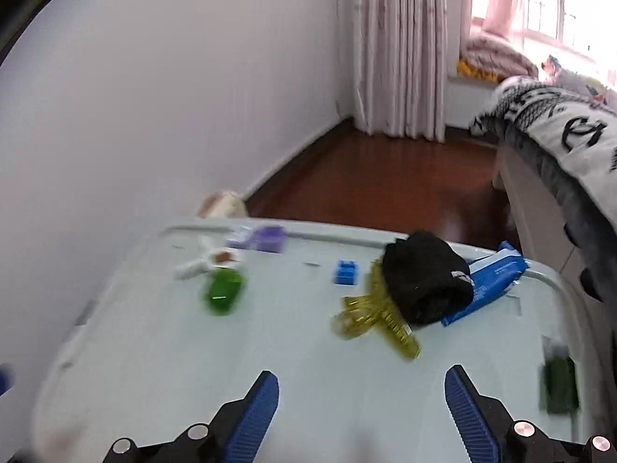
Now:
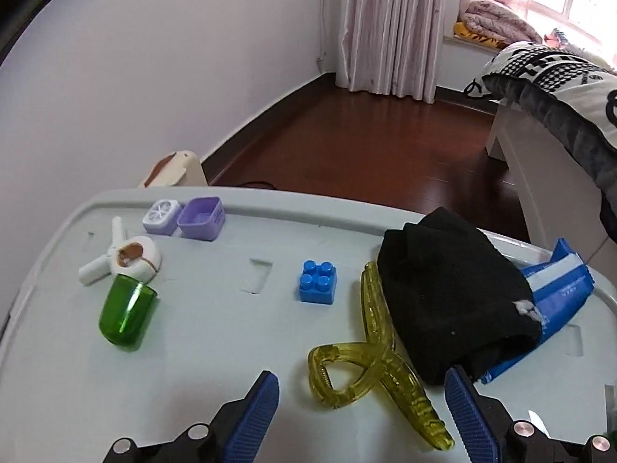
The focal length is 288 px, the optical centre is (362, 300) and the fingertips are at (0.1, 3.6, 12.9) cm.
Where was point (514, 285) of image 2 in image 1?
[456, 265]
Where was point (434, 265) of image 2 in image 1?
[412, 260]
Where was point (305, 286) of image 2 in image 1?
[339, 273]
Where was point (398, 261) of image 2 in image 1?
[392, 259]
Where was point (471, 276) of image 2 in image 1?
[430, 262]
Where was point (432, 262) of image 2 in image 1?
[410, 258]
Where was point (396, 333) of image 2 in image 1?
[391, 297]
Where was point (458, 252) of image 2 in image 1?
[424, 252]
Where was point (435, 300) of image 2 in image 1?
[410, 276]
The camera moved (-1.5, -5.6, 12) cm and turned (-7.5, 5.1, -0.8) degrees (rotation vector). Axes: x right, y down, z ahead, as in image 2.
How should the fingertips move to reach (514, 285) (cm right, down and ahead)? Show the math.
Match in image 1: (456, 265)
Lens distortion: too large to triangulate
Depth by eye ~ 13.8 cm
Right of the camera ~ 8.1 cm
Down from the camera ~ -0.8 cm
Offset = (right, down, depth) - fingertips = (8.1, -0.8, 13.8) - (0.1, 3.6, 12.9) = (8.0, -4.4, 0.9) cm
Between the fingers? no
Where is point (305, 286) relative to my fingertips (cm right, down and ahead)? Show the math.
Match in image 1: (339, 273)
Lens distortion: small
Corrected for the turn = (339, 273) rotated by (7.5, -5.1, 0.8) degrees = (313, 233)
Shift in y = 233 - 286 = -53 px
Pixels from centre = 233 - 300 = -67 px
Depth = (focal length * move down - pixels from centre * move ahead) / shift = (288 * (-5.6) - (-67) * 12) / (-53) = (-1612.8 - (-804)) / (-53) = -808.8 / (-53) = 15.3 cm
Right of the camera = (x - centre x) * depth / focal length = (305 - 362) * 15.3 / 288 = -3.0 cm
Down from the camera = (y - centre y) * depth / focal length = (286 - 300) * 15.3 / 288 = -0.7 cm
Offset = (right, down, depth) - fingertips = (-3.0, -0.7, 15.3) - (0.1, 3.6, 12.9) = (-3.1, -4.3, 2.4) cm
Between the fingers? no
